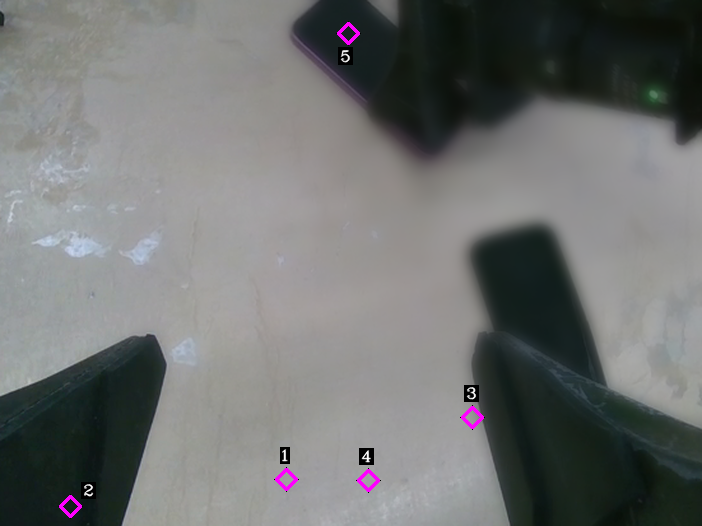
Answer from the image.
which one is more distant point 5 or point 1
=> point 5
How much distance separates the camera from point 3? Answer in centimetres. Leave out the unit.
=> 38.9
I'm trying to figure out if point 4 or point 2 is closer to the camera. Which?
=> point 2
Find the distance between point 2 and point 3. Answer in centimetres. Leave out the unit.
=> 32.6
